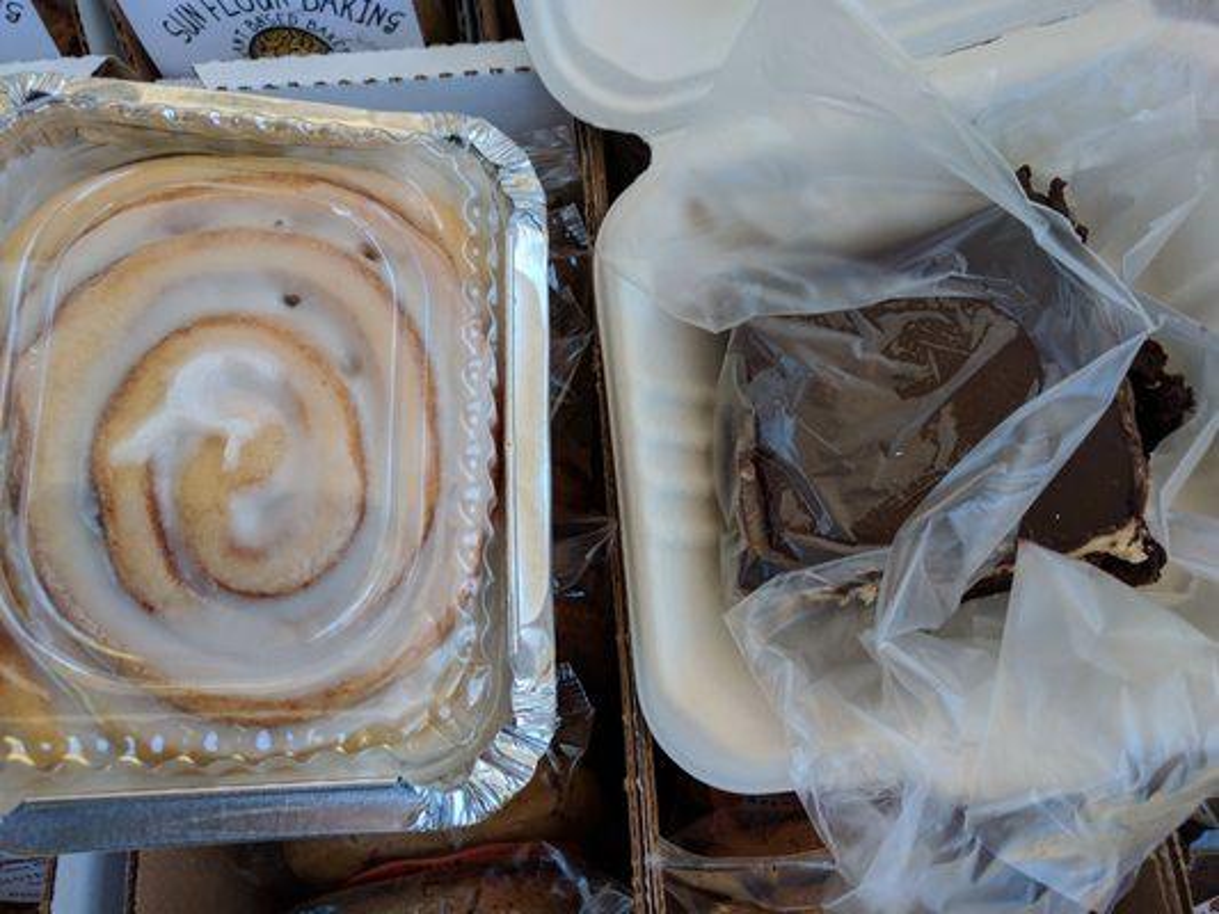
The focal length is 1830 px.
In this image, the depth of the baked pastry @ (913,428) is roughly 36.7 cm.
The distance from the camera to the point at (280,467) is 33.9 cm.
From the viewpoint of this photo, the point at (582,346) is 43.4 cm away.
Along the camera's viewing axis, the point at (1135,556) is 36.6 cm out.
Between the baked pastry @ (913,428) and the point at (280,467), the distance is 12.5 cm.
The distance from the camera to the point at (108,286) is 34.3 cm.
